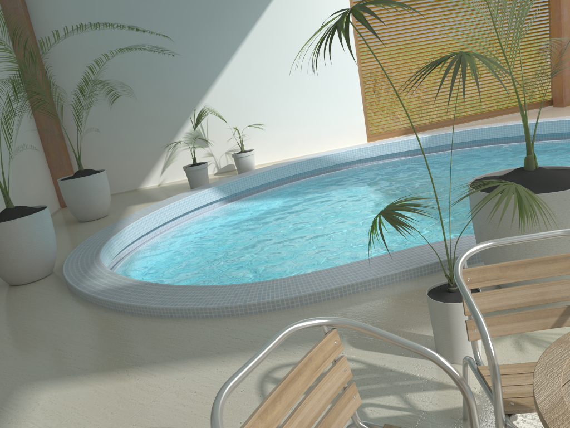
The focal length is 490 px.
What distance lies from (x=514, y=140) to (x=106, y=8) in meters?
7.27

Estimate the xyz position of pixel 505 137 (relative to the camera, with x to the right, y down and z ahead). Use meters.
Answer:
(3.82, -1.33, 8.57)

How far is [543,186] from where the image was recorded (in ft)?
8.51

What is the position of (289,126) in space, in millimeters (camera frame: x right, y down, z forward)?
(78, -1628, 9224)

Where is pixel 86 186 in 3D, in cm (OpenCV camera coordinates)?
(-272, -38, 678)

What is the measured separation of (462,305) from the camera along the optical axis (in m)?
2.22

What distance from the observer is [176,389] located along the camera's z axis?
8.28 ft

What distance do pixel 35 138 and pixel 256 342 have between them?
22.0 feet

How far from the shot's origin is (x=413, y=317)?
2.81 meters

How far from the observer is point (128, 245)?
608 centimetres

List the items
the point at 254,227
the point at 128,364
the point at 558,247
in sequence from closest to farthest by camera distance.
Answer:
1. the point at 558,247
2. the point at 128,364
3. the point at 254,227

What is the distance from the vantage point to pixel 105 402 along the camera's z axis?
8.29 feet

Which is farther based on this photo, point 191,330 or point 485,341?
point 191,330

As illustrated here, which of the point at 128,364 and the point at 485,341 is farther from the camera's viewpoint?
the point at 128,364

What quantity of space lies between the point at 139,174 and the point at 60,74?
2090 millimetres

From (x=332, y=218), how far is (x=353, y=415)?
4.51 metres

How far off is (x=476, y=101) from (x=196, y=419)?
15.3 m

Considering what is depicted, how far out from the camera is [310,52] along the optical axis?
8.99 metres

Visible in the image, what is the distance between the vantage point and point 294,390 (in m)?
1.29

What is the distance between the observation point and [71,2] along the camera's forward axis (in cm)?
812

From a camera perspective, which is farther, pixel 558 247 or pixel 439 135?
pixel 439 135

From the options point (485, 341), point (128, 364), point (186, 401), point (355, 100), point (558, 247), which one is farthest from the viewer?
point (355, 100)

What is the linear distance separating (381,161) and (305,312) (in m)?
6.21
